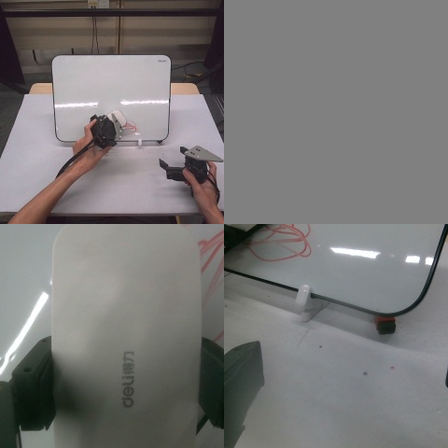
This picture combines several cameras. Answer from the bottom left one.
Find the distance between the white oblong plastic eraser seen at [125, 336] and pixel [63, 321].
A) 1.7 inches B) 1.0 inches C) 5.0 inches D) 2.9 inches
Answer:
B
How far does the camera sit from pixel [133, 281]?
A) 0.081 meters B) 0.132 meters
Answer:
A
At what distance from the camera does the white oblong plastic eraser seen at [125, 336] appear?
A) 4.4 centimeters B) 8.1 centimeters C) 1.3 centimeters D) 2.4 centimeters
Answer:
B
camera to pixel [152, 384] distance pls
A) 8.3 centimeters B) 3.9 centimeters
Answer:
A
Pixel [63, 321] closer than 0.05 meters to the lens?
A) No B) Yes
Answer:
A
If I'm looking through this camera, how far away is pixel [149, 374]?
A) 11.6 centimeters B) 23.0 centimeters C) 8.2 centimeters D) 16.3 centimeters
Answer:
C
